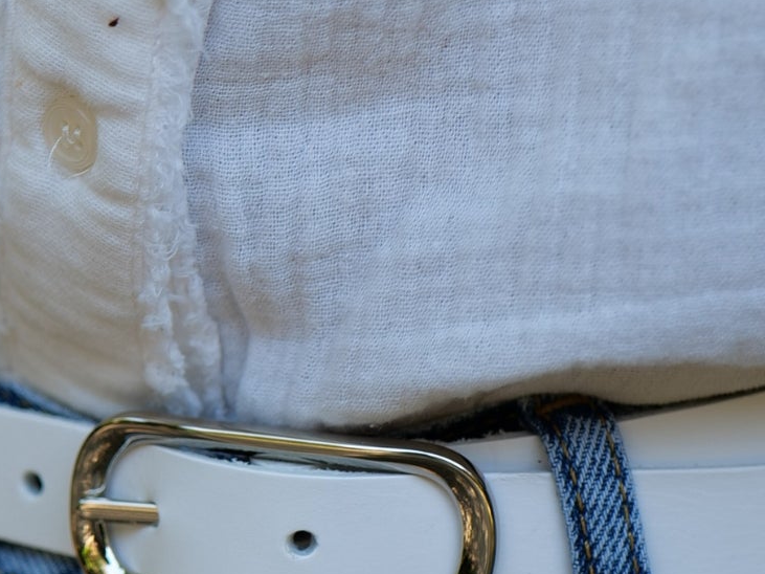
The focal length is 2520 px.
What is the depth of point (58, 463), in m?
0.429
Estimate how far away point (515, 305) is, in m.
0.390
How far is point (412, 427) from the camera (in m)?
0.416
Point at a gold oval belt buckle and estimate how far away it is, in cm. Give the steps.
Location: (300, 454)
Endpoints: (71, 499), (495, 549)
Size in pixels = √((495 − 71)² + (549 − 499)²) = 427 px
Physical size ≈ 6.9 cm
Depth = focal length × physical size / size in pixels = 2520 × 6.9 / 427 = 40.7 cm
